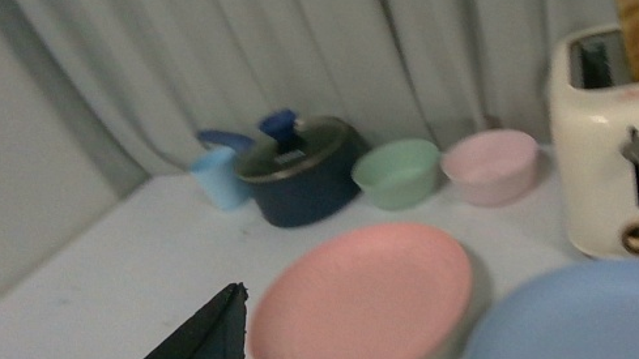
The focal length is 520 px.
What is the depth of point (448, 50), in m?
0.65
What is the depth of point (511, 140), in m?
0.67
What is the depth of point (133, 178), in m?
1.04
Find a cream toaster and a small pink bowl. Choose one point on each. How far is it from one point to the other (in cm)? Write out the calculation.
Cream toaster: at (634, 142), depth ≈ 39.9 cm
Small pink bowl: at (489, 163), depth ≈ 67.8 cm
Difference across the image ≈ 6.4 cm
Depth difference = 67.8 - 39.9 = 27.9 cm
Straight-line distance = √(difference across the image² + depth difference²) = √(6.4² + 27.9²) = 28.6 cm
